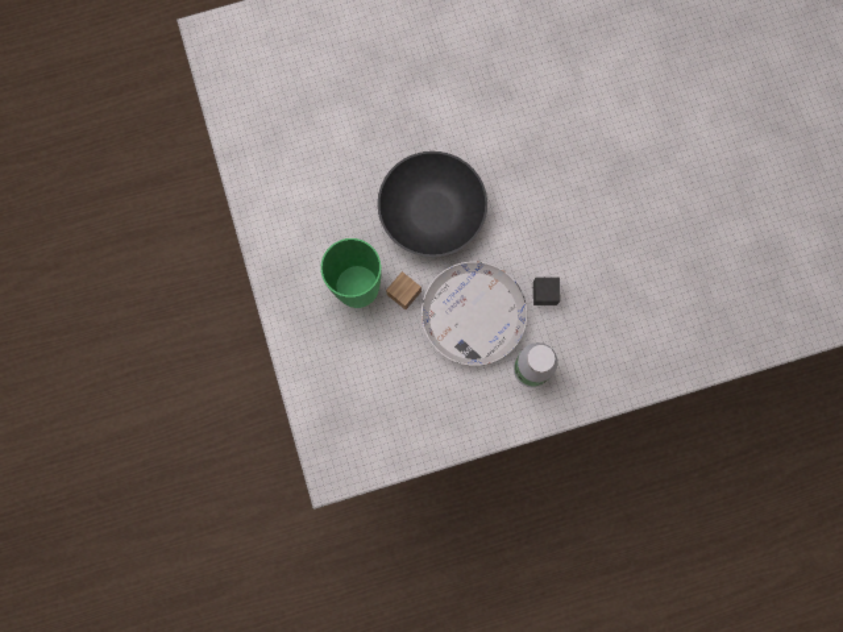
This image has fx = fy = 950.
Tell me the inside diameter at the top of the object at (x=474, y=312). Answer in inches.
4.9in.

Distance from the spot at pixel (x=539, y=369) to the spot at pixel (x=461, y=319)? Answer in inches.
5.7in.

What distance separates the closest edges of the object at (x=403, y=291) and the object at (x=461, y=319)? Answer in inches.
0.3in.

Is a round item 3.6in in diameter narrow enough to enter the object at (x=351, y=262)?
No.

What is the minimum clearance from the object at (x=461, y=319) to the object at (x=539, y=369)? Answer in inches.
0.4in.

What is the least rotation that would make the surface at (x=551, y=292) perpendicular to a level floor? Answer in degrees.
90 deg.

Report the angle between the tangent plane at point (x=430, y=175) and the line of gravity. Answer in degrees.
48 deg.

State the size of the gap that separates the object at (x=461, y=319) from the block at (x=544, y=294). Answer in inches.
0.4in.

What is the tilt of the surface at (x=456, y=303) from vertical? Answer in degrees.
90 deg.

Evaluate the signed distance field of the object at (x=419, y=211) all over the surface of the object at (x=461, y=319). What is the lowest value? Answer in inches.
0.6in.

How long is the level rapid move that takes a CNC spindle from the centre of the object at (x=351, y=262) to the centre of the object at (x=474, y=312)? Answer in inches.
5.8in.

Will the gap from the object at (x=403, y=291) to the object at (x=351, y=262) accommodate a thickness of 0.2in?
Yes.

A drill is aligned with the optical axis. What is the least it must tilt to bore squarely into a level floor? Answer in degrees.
10 deg.

